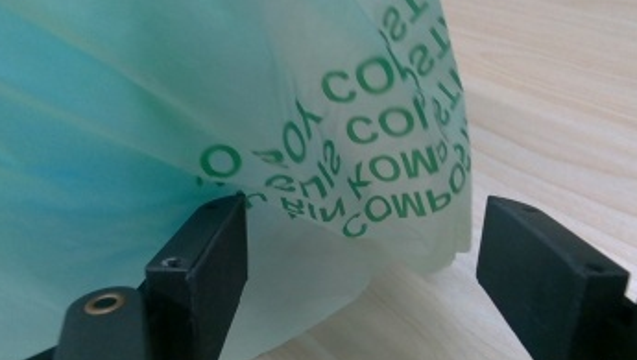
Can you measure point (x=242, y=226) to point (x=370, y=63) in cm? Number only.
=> 5.1
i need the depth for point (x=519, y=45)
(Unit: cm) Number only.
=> 23.4
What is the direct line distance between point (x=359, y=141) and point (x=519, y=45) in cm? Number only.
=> 17.6
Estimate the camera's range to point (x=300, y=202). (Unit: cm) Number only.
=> 12.1
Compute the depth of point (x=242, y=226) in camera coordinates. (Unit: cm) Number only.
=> 9.7
